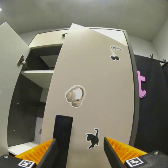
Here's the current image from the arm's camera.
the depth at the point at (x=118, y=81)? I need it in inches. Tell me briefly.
11.4 inches, roughly.
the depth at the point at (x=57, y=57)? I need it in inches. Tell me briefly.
22.7 inches, roughly.
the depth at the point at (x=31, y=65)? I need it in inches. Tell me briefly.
19.5 inches, roughly.
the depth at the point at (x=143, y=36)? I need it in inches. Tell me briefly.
61.8 inches, roughly.
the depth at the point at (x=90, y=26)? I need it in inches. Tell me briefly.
64.3 inches, roughly.
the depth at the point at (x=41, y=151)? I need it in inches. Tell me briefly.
3.5 inches, roughly.
